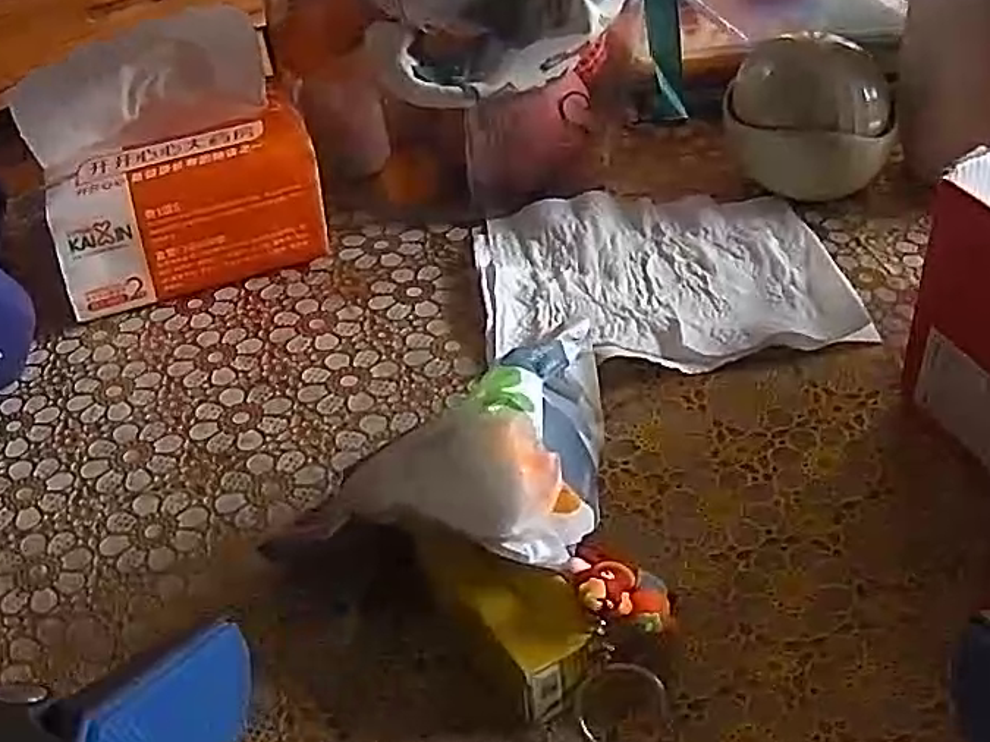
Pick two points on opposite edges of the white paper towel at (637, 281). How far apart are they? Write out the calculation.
Physical size ≈ 17.2 cm
Edges: (480, 276), (854, 289)
Apparent size = √((854 − 480)² + (289 − 276)²) = 374 px
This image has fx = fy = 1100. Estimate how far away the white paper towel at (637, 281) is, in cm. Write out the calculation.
Distance = focal length × physical size / apparent size = 1100 × 17.2 / 374 = 50.6 cm
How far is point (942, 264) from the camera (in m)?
0.396
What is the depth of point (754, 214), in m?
0.554
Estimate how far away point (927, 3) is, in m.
0.531
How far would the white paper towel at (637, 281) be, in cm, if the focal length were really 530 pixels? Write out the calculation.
Distance = focal length × physical size / apparent size = 530 × 17.2 / 374 = 24.4 cm
